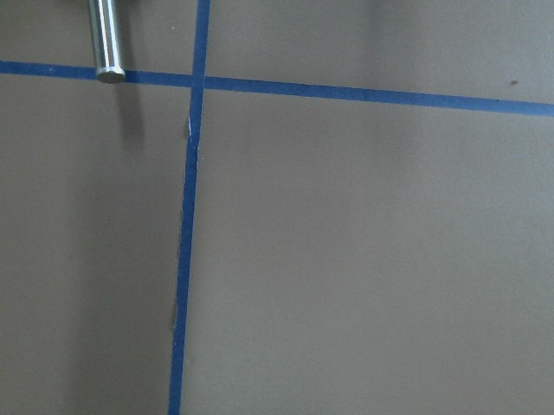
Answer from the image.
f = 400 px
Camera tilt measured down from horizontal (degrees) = 88
